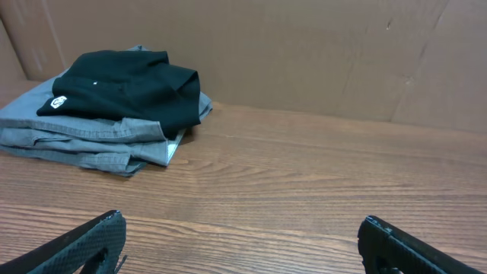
Under 200 mm from my fingertips to the fabric at (117,84)?
no
